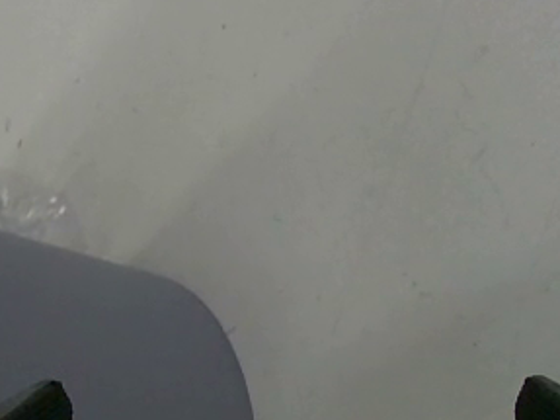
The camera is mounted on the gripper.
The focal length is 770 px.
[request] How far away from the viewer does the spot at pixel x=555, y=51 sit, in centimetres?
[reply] 24.0 centimetres.
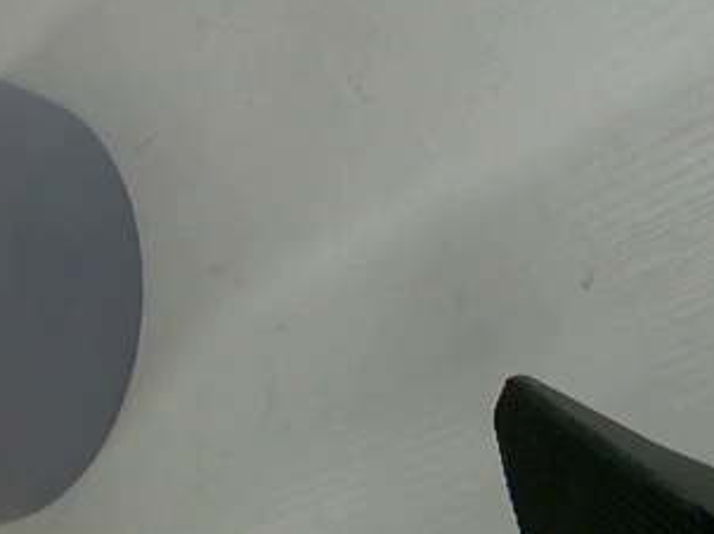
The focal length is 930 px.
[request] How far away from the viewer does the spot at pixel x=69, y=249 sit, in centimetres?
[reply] 31.6 centimetres.
